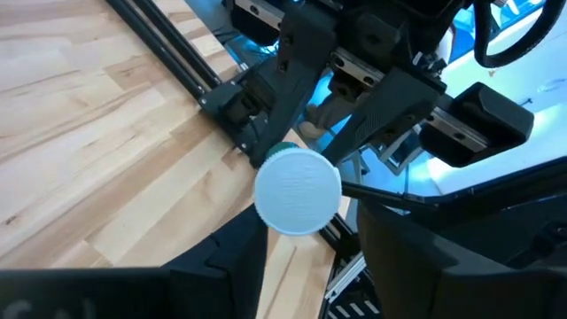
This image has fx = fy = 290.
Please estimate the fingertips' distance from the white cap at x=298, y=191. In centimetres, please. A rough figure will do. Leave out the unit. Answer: 3
